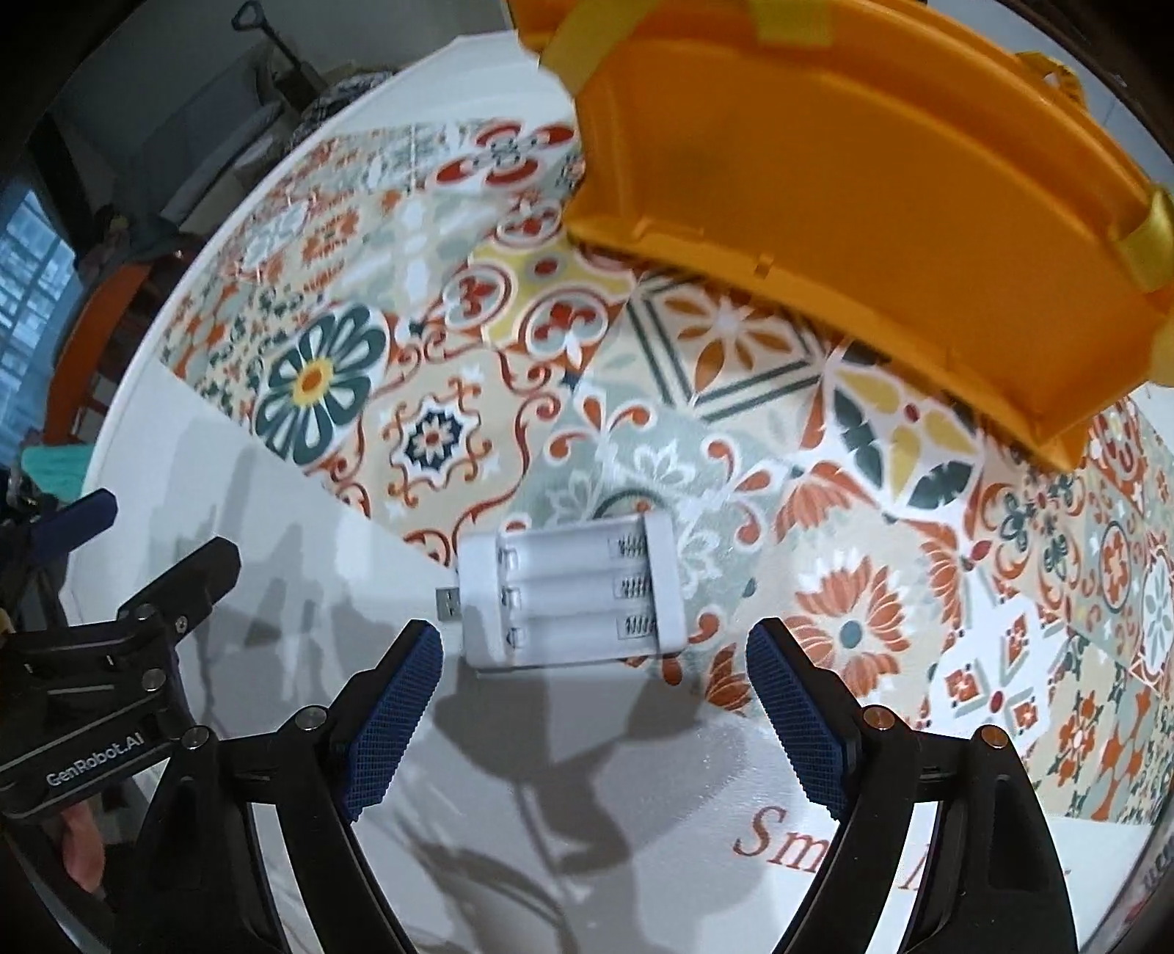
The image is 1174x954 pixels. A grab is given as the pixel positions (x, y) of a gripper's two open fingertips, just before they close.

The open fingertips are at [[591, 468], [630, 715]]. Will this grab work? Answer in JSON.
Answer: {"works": true}

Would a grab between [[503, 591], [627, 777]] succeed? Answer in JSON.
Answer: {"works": false, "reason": "finger_hits_object"}

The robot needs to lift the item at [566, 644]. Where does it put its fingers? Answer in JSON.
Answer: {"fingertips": [[456, 613], [697, 574]]}

